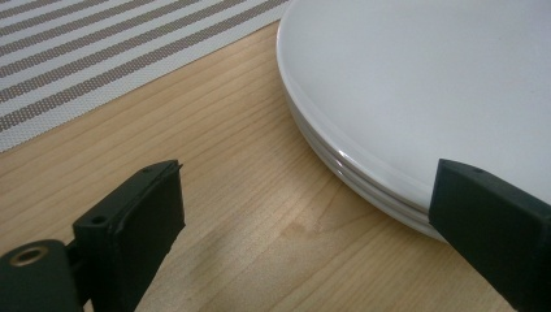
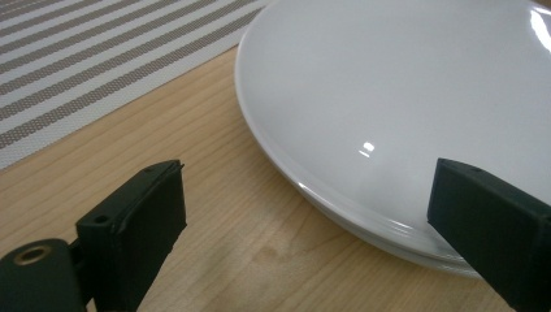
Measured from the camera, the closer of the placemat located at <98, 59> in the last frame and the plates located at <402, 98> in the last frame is the plates.
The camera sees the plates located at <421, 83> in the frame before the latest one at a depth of 168 millimeters.
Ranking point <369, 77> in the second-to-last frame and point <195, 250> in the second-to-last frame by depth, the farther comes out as point <369, 77> in the second-to-last frame.
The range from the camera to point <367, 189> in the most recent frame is 123 millimeters.
